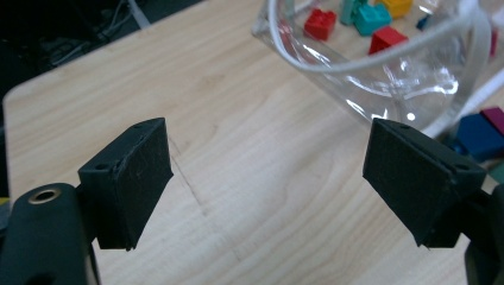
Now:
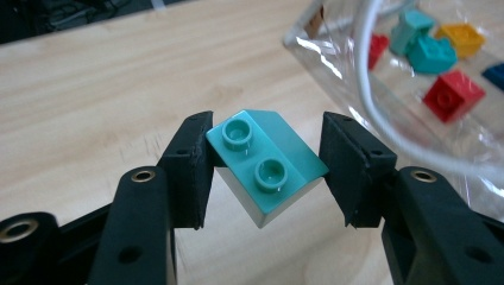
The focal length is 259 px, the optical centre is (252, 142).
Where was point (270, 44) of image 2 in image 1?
[242, 36]
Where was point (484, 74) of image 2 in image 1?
[417, 25]
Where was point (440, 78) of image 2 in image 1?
[374, 35]
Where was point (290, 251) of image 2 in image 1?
[274, 178]
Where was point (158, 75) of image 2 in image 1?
[157, 77]
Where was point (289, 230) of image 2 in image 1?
[271, 165]
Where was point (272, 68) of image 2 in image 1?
[246, 54]
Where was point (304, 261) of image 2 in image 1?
[285, 183]
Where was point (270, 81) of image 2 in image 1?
[245, 64]
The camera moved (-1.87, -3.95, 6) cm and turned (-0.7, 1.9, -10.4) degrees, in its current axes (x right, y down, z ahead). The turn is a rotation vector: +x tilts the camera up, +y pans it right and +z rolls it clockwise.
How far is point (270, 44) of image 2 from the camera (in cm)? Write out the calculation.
Match in image 1: (242, 36)
Lens distortion: small
Corrected for the turn = (242, 36) rotated by (0.7, -1.9, 10.4) degrees = (253, 31)
Shift in x = 253 - 270 = -17 px
Pixels from centre = 253 - 252 = 1 px
Depth = (focal length × move right - pixels from centre × move ahead) / shift = (259 × (-1.87) - 1 × 6) / (-17) = (-484.33 - 6) / (-17) = -490.33 / (-17) = 28.8 cm
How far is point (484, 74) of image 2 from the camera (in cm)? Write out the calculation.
Match in image 1: (417, 25)
Lens distortion: small
Corrected for the turn = (417, 25) rotated by (0.7, -1.9, 10.4) degrees = (424, 54)
Shift in x = 424 - 484 = -60 px
Pixels from centre = 424 - 252 = 172 px
Depth = (focal length × move right - pixels from centre × move ahead) / shift = (259 × (-1.87) - 172 × 6) / (-60) = (-484.33 - 1032) / (-60) = -1516.33 / (-60) = 25.3 cm
